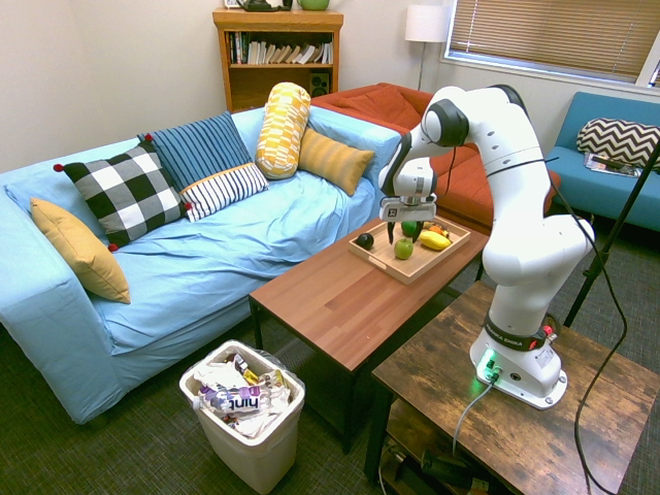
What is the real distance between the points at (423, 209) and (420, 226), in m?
0.067
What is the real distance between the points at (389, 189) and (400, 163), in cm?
11.0
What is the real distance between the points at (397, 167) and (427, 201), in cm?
27.0
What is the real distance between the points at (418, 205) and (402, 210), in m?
0.056
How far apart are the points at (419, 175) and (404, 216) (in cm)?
21.2
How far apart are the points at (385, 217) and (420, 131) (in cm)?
38.9
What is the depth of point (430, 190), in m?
1.262
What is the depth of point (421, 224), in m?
1.469
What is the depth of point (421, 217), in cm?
144.5
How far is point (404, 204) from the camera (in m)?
1.406
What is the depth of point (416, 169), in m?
1.260
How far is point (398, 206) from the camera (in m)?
1.409
